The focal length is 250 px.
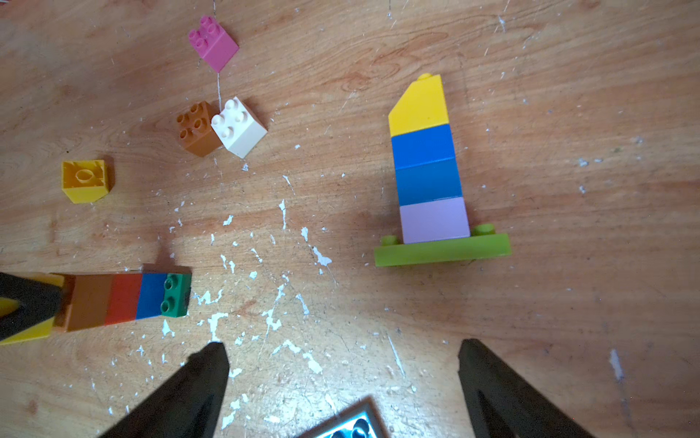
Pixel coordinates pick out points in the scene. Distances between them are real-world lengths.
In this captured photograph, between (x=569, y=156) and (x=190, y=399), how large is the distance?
0.207 metres

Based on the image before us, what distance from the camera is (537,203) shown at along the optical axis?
0.142 m

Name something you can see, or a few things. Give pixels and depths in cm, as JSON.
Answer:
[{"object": "pink brick", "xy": [214, 43], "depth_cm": 22.5}, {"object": "lime plate", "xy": [441, 253], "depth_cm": 12.3}, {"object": "white brick", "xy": [238, 127], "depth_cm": 19.7}, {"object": "loose brown brick", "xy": [195, 129], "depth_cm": 20.7}]

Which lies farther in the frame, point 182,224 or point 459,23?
point 182,224

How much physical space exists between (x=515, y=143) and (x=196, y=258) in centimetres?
25.1

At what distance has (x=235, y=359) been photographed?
0.596 ft

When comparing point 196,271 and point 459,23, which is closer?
point 459,23

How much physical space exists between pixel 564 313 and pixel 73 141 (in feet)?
1.645

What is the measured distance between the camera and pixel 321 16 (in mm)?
218

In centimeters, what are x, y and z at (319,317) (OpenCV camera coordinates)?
(-1.5, 6.6, 16.8)

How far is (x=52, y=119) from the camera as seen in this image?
1.077 feet

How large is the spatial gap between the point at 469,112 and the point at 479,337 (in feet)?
0.427

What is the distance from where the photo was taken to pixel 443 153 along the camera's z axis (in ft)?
0.433

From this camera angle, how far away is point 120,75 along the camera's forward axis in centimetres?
29.8

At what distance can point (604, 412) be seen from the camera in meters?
0.117

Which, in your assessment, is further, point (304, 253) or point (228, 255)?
point (228, 255)

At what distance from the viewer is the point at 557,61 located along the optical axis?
0.152 m

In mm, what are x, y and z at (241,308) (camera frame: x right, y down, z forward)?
(-77, 68, 188)
